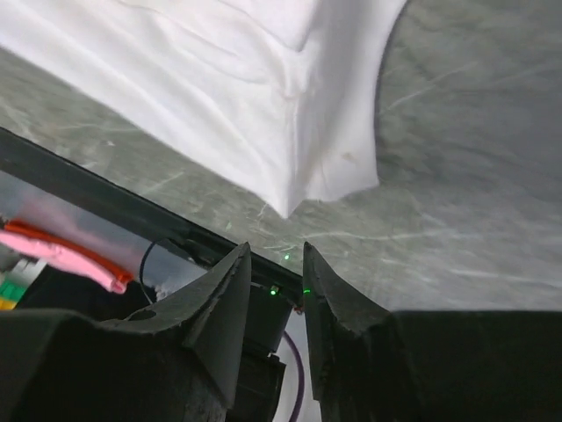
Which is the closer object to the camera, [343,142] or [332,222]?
[343,142]

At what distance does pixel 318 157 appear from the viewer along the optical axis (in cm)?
15.1

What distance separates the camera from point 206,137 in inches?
6.28

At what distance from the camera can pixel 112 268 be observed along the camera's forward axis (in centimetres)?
67.5

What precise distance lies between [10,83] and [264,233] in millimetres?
194

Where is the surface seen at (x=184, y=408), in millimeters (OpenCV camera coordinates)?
(-20, 38, 66)

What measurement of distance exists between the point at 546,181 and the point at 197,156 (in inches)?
5.91

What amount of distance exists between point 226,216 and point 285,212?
106 mm

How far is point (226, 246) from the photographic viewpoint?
0.329m

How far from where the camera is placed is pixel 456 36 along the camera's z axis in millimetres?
97

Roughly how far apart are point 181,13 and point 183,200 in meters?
0.177

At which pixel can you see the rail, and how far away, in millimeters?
(104,189), 315 millimeters

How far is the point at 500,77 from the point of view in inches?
4.04

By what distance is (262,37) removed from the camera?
0.108m

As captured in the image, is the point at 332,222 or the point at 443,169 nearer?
the point at 443,169

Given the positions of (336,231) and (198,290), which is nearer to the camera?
(198,290)

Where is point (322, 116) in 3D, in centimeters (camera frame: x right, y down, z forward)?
(1.3, -3.6, 13.3)

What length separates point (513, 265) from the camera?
18.5cm
